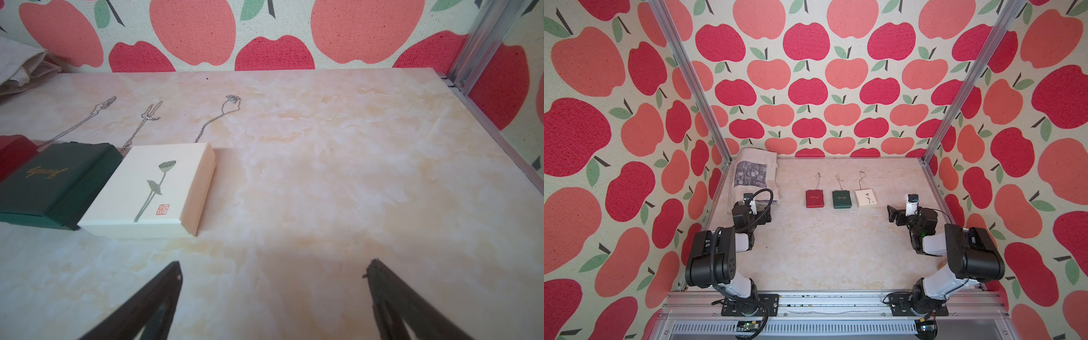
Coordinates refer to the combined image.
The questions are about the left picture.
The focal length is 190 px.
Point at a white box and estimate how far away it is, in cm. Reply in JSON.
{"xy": [147, 191], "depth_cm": 16.8}
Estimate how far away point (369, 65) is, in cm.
40.0
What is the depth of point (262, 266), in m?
0.154
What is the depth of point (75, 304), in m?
0.147
